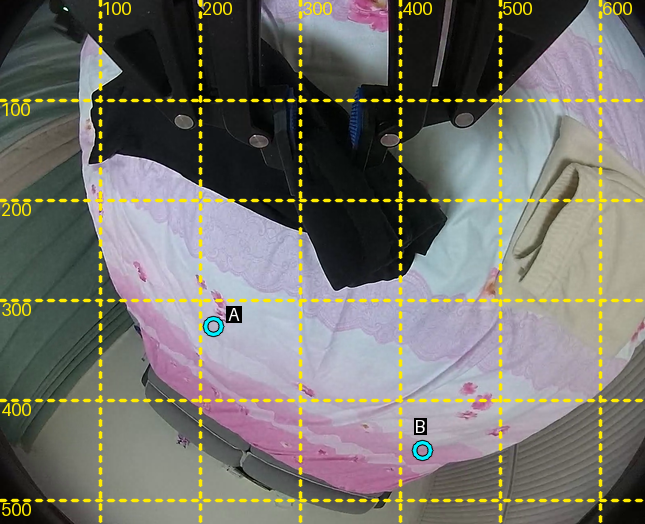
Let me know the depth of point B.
About 52.7 centimeters
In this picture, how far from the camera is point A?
About 52.0 centimeters
